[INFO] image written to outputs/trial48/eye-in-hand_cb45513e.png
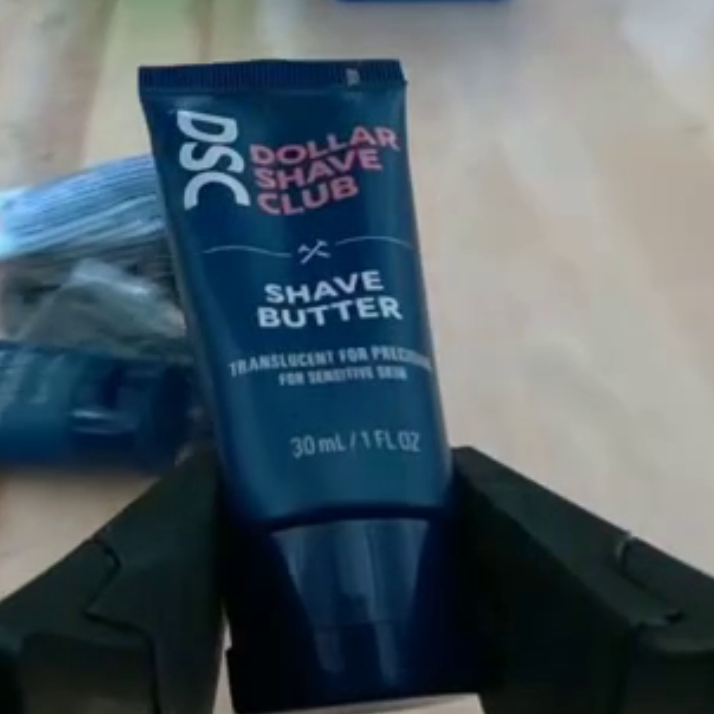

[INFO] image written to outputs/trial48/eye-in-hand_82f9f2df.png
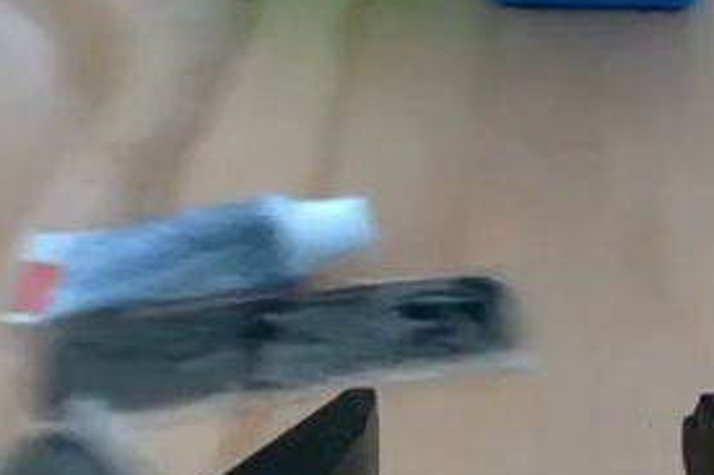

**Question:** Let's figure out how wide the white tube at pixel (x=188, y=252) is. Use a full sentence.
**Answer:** The white tube at pixel (x=188, y=252) has a width of 0.9 in.

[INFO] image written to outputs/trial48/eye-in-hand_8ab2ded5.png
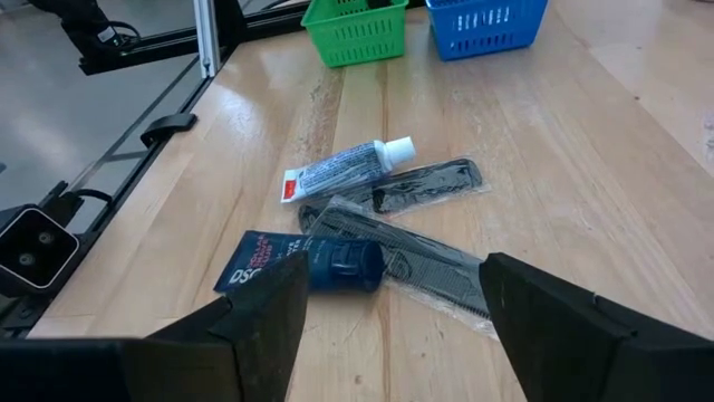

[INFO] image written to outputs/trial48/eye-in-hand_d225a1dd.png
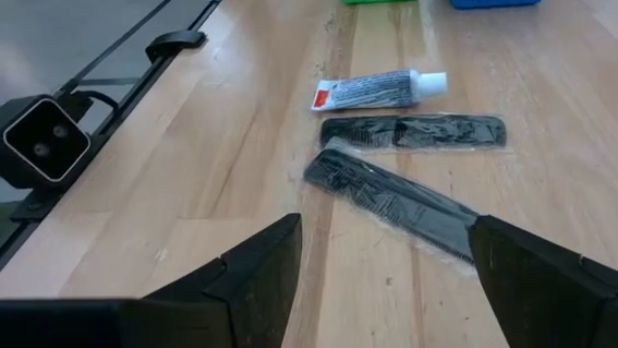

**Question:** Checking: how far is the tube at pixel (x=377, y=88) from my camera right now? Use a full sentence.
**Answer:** The camera's distance to the tube at pixel (x=377, y=88) comes out to 10.0 in.

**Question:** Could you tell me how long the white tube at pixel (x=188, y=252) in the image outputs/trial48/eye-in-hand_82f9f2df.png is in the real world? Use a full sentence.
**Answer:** In the real world, the longest dimension of the white tube at pixel (x=188, y=252) in the image outputs/trial48/eye-in-hand_82f9f2df.png is about 4.1 in.

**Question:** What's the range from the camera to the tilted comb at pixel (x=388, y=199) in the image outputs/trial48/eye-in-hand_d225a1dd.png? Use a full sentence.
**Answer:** The tilted comb at pixel (x=388, y=199) in the image outputs/trial48/eye-in-hand_d225a1dd.png is at a depth of 8.1 in.

